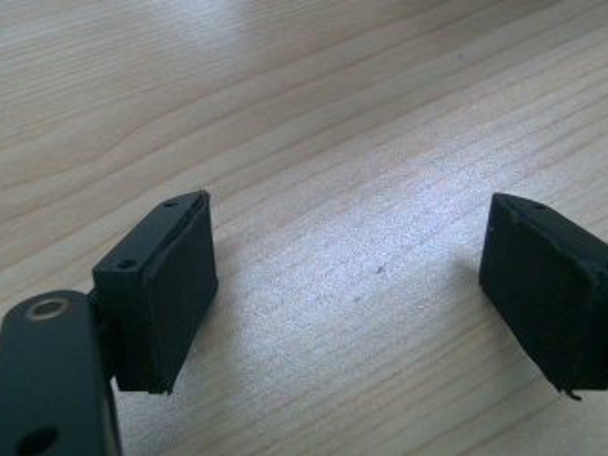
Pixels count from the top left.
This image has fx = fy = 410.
### If you measured straight from the surface at (346, 76) to the surface at (196, 35) with a ruler, what would you get? Tell me briefly.
About 55 millimetres.

### i need the depth for the surface at (196, 35)
Tell me briefly.
Estimated at 145 millimetres.

### What's the z-distance of the surface at (21, 158) from the camera? Tell me briefly.
124 millimetres from the camera.

### How far does the camera sit from the surface at (238, 202)? Tell me briefly.
Approximately 116 millimetres.

### At what distance from the camera does the surface at (135, 299) appear? Tell me briefly.
It's roughly 67 millimetres from the lens.

### Camera-to-surface at (418, 331) range? Tell me briefly.
Somewhere near 99 millimetres.

